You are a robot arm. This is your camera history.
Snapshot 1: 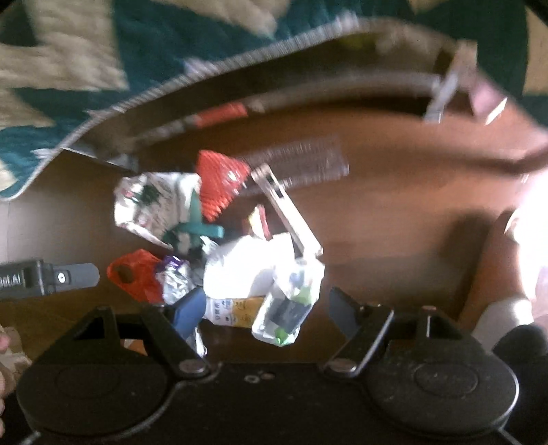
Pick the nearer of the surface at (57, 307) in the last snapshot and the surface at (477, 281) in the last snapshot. surface at (477, 281) in the last snapshot
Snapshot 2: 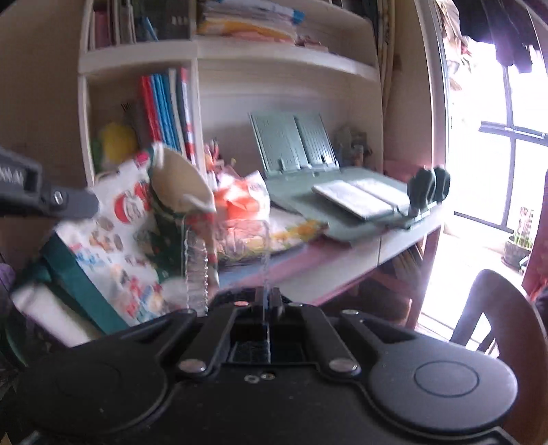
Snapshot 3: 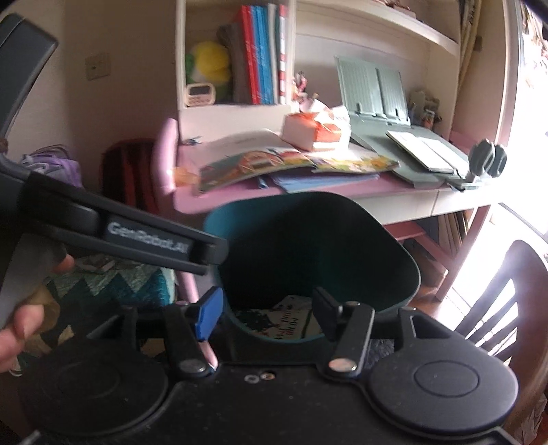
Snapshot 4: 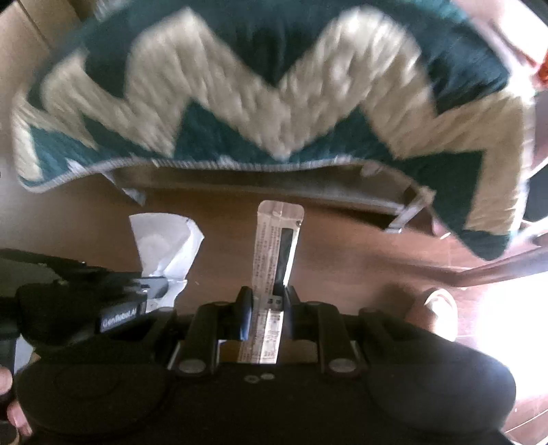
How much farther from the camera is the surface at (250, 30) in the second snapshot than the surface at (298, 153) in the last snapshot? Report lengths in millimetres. 277
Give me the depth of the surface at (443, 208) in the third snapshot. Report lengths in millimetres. 549
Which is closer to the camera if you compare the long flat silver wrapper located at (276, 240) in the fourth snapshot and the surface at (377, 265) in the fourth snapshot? long flat silver wrapper located at (276, 240) in the fourth snapshot
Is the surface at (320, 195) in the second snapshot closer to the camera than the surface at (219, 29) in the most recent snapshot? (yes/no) no
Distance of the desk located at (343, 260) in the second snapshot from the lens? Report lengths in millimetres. 460
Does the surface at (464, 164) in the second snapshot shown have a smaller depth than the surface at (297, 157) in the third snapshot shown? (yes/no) no
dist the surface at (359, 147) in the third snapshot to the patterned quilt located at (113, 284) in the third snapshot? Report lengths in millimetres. 799
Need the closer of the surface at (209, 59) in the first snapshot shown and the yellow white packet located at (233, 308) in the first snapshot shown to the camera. surface at (209, 59) in the first snapshot shown
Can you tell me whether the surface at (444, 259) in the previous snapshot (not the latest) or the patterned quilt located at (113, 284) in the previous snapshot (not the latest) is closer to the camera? patterned quilt located at (113, 284) in the previous snapshot (not the latest)
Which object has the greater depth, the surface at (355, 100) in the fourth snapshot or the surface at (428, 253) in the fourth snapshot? surface at (428, 253) in the fourth snapshot
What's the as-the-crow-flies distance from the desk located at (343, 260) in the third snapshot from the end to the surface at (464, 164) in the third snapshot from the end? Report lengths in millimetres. 2392
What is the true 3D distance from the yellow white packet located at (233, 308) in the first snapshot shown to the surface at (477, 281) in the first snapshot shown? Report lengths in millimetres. 373
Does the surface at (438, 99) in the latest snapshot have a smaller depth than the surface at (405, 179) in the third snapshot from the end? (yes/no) yes
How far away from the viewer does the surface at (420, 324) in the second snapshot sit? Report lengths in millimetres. 1111
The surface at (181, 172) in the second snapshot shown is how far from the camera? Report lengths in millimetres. 200
